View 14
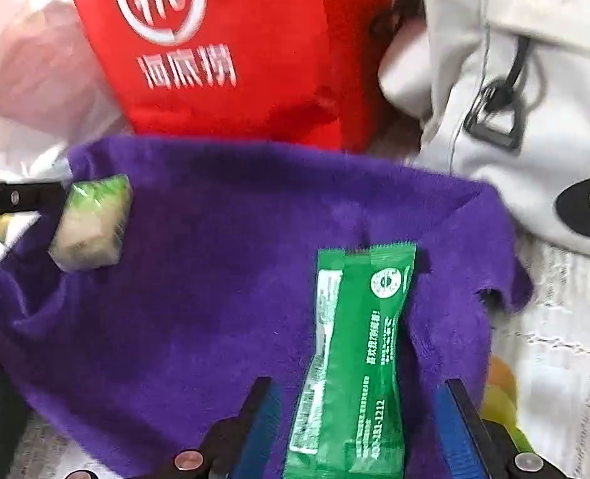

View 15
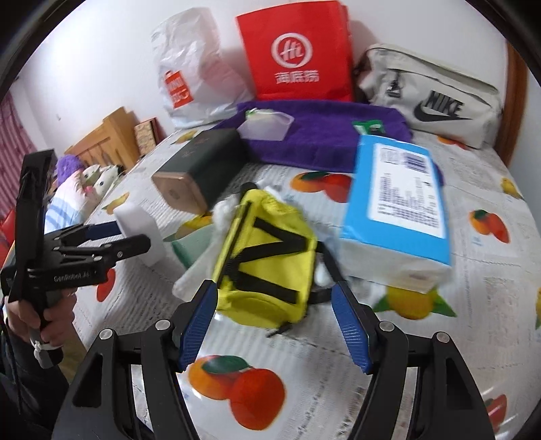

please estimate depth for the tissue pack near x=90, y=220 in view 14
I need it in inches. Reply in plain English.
Roughly 10.4 in from the viewpoint.
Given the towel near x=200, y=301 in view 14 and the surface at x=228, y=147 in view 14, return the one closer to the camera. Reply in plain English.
It looks like the towel near x=200, y=301 in view 14 is nearer.
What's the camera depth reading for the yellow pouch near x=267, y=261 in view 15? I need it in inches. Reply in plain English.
Approximately 6.3 in.
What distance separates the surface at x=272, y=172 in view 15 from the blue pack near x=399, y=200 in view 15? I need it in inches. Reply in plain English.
Roughly 7.4 in.
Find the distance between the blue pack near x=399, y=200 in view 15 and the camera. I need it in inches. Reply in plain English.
Depth: 5.7 in.
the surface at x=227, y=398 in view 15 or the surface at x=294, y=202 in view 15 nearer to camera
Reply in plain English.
I'd say the surface at x=227, y=398 in view 15.
